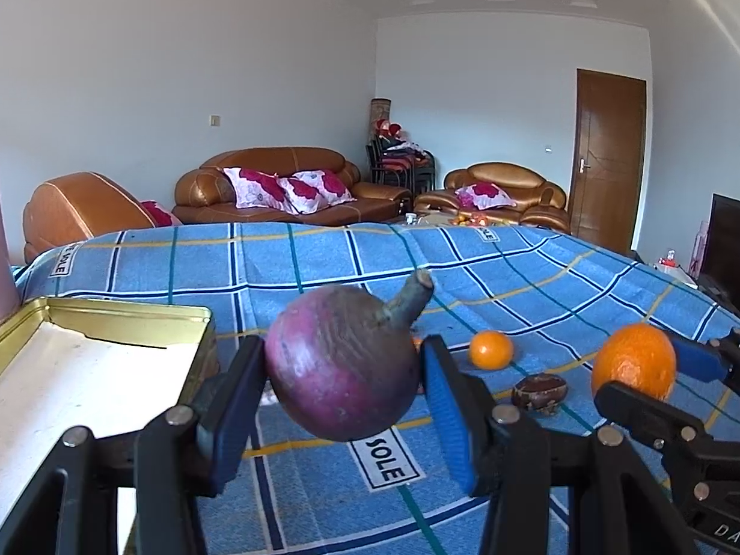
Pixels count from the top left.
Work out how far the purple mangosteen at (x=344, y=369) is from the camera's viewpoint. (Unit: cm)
approximately 9.6 cm
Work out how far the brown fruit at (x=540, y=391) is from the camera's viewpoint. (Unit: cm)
approximately 23.1 cm
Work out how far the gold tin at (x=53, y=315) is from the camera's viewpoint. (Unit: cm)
approximately 27.3 cm
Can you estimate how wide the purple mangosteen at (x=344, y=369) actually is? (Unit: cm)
approximately 4.5 cm
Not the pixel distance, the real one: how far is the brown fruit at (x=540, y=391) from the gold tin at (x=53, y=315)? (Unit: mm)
approximately 433 mm
